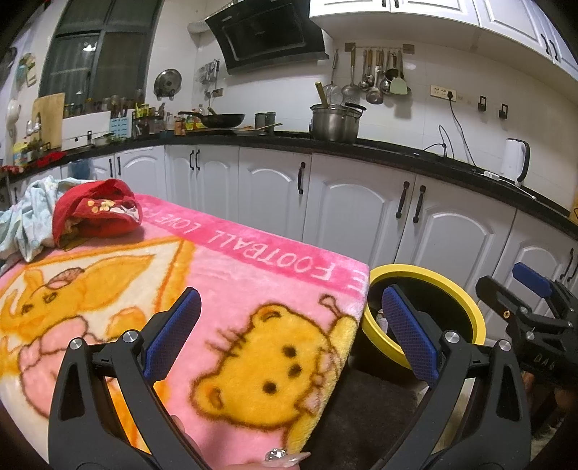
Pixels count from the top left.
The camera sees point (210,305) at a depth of 24 centimetres.
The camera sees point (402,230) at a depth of 70 centimetres.
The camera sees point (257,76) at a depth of 143 centimetres.
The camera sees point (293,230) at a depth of 97 centimetres.
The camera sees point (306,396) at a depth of 15 centimetres.
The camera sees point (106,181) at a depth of 34 centimetres.
